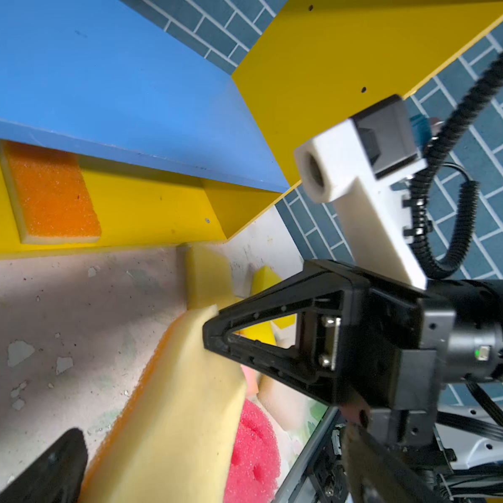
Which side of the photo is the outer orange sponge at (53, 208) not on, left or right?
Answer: Right.
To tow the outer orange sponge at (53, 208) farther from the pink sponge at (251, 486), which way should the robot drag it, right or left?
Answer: Left.
